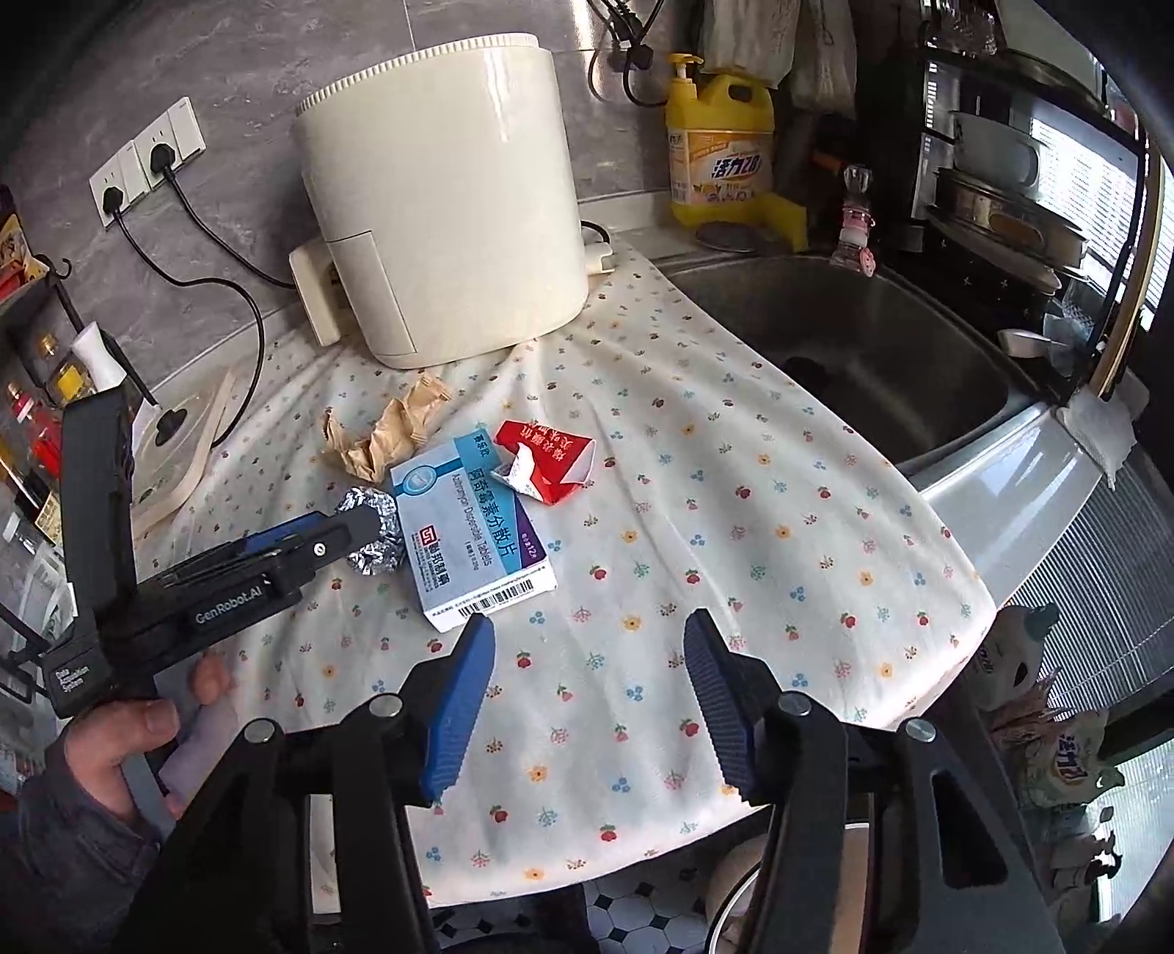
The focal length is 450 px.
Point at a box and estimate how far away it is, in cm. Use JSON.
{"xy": [470, 529], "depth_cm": 21.7}
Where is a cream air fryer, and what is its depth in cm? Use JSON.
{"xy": [441, 221], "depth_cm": 25.1}
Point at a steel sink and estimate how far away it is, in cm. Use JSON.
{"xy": [844, 346], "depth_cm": 48.1}
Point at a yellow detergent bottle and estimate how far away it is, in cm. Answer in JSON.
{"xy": [720, 155], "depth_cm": 40.2}
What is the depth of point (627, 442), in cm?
27.3
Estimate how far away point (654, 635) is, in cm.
19.8
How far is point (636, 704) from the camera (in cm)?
18.0
